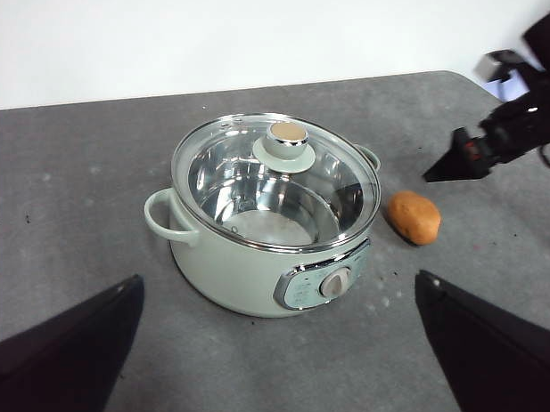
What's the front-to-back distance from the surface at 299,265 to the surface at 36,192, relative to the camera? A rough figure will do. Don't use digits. eighteen centimetres
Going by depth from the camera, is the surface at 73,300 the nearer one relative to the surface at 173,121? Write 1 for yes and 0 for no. 1
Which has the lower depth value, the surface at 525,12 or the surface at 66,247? the surface at 66,247
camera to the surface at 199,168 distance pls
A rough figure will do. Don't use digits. forty-eight centimetres
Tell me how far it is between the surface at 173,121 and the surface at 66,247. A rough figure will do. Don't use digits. thirty-two centimetres
